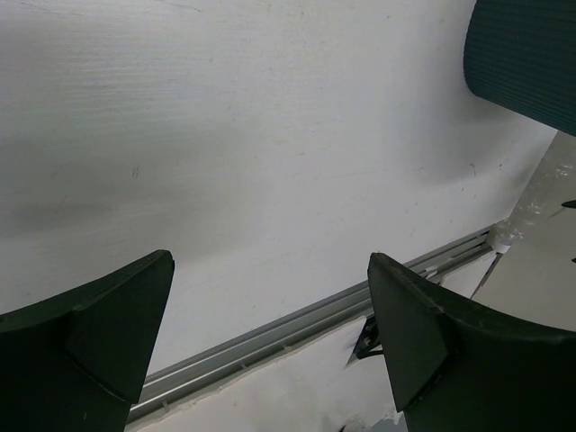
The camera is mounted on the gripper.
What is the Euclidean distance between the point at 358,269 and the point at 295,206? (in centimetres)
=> 16.7 cm.
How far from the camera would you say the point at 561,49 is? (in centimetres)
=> 24.5 cm.
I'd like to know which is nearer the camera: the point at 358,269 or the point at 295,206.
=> The point at 295,206.
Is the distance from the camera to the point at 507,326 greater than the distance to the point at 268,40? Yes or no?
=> No.
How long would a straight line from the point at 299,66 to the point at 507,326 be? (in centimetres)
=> 20.4 cm.
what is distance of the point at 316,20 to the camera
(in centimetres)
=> 22.0 cm.
